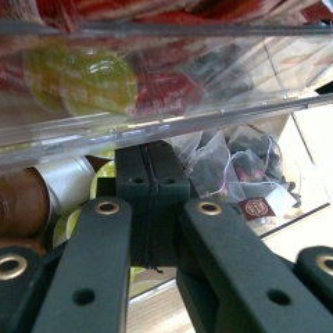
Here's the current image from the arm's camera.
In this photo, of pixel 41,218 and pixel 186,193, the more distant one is pixel 41,218.
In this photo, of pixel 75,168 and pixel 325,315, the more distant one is pixel 75,168.
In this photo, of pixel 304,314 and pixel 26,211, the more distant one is pixel 26,211.
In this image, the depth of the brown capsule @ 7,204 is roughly 0.15 m.
